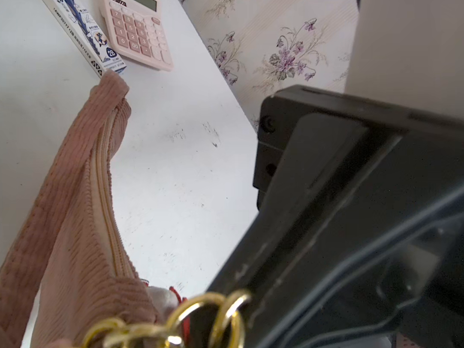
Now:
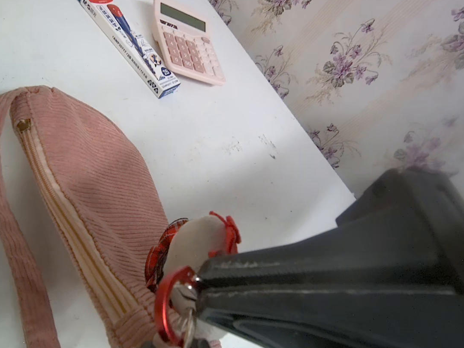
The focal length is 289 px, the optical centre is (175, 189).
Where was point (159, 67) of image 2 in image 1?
[104, 47]
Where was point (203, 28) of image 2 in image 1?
[153, 8]
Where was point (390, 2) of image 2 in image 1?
[330, 5]
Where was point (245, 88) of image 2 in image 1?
[193, 74]
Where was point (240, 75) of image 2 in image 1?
[190, 59]
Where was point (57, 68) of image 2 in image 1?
out of view
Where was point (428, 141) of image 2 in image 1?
hidden
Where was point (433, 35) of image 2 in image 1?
hidden
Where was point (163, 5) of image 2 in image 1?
out of view
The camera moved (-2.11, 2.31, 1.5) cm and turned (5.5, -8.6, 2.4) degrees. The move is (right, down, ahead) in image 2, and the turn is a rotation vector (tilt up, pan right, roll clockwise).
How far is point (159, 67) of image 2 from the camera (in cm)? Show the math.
Same point in image 1: (104, 47)
Lens distortion: small, but non-square pixels can throw off triangulation
Depth ≈ 43.7 cm
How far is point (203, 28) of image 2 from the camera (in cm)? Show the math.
Same point in image 1: (153, 8)
Lens distortion: small, but non-square pixels can throw off triangulation
Depth ≈ 53.5 cm
